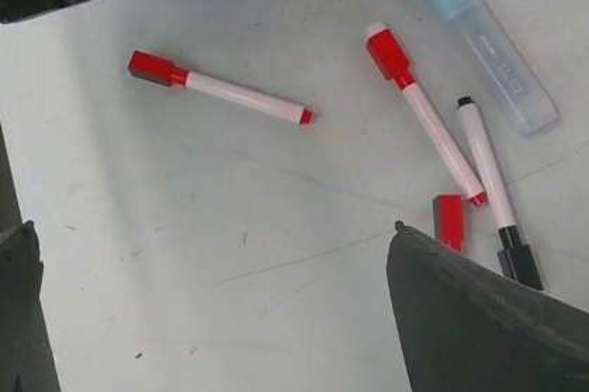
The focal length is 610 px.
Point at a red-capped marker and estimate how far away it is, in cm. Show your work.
Location: (149, 66)
Endpoints: (129, 60), (310, 121)
Size in pixels = √((310 - 129)² + (121 - 60)²) = 191 px
True size ≈ 10.5 cm
Depth = focal length × true size / size in pixels = 610 × 10.5 / 191 = 33.5 cm
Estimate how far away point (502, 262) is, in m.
0.30
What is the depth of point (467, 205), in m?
0.31
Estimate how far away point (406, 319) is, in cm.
13.2
